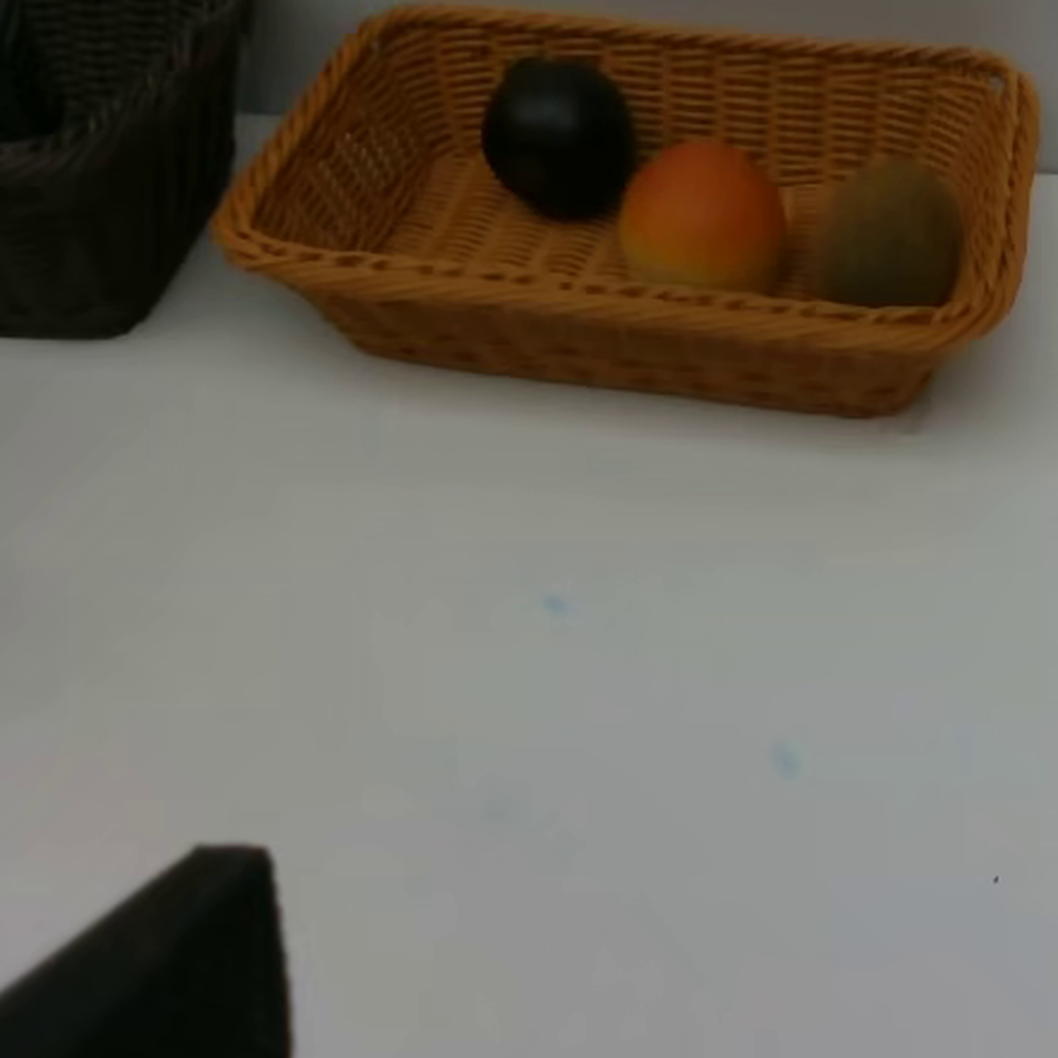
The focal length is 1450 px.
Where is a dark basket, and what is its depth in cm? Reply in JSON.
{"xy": [70, 223], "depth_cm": 54.0}
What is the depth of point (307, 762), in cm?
44.8
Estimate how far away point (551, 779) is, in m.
0.443
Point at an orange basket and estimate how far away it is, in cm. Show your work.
Location: (647, 353)
Endpoints: (237, 173), (1024, 243)
Size in the image = √((1024 - 237)² + (243 - 173)²) = 790 px
True size ≈ 29.7 cm
Distance from the camera = focal length · true size / size in the image = 1450 · 29.7 / 790 = 54.5 cm
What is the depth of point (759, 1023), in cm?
39.0
